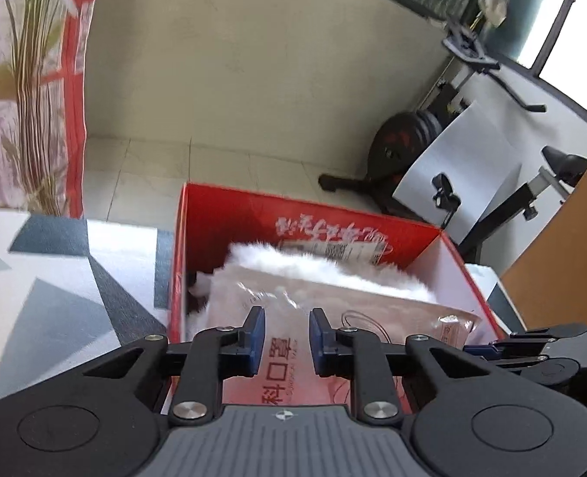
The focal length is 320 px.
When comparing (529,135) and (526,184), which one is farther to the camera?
(529,135)

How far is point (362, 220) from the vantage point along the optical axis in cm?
34.0

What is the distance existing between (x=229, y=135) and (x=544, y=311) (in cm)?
149.1

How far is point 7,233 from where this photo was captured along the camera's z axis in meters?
0.284

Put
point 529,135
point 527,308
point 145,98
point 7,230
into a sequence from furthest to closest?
point 145,98, point 529,135, point 527,308, point 7,230

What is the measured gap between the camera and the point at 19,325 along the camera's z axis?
0.739ft

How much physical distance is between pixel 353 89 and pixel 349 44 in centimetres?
24.9

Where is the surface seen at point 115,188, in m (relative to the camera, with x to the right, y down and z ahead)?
(-0.719, -0.203, 1.156)

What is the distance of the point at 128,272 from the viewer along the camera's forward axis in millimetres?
328

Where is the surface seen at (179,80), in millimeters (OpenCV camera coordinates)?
(-509, -711, 1267)

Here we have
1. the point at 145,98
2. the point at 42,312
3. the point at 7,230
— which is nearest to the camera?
the point at 42,312

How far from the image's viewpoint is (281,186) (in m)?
1.533

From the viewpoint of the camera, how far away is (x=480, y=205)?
1087mm

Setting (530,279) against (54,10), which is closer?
(54,10)

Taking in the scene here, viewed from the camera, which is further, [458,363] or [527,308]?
[527,308]

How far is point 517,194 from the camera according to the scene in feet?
2.910

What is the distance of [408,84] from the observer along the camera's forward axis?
1527mm

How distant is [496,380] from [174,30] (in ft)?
4.854

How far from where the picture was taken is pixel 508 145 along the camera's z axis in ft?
3.625

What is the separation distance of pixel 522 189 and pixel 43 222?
122.2 centimetres

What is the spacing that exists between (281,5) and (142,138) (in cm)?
90.9

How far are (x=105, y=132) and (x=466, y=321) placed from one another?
1631 millimetres

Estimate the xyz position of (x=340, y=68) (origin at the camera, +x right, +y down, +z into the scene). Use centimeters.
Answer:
(23.2, -82.1, 140.5)
